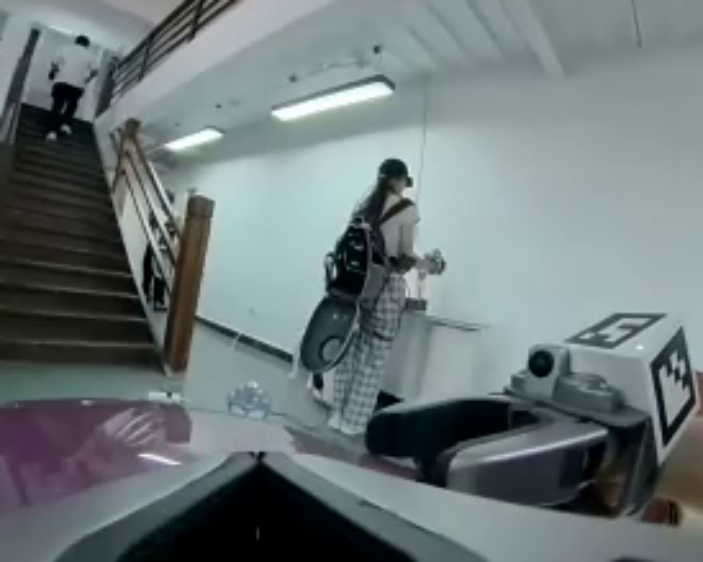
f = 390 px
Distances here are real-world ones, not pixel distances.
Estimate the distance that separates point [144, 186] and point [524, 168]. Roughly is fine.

Somewhere around 11 ft.

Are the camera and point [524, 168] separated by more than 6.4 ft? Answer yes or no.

Yes

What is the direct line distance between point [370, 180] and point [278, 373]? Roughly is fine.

Estimated: 6 ft.

